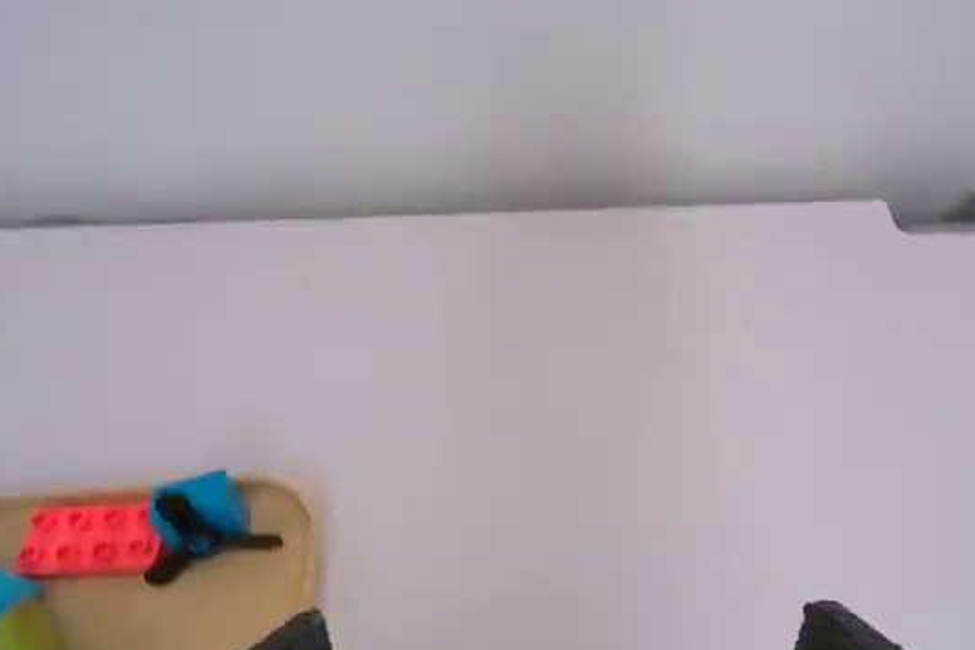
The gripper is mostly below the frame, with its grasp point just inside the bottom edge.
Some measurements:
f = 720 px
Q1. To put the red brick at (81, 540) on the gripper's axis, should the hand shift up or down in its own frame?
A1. down

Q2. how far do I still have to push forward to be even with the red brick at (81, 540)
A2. about 0.19 meters

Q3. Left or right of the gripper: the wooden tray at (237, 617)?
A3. left

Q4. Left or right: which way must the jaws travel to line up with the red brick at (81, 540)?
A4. left

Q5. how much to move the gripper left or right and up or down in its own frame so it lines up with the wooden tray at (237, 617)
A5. 0.14 meters left, then 0.16 meters down

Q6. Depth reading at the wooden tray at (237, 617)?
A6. about 0.31 meters

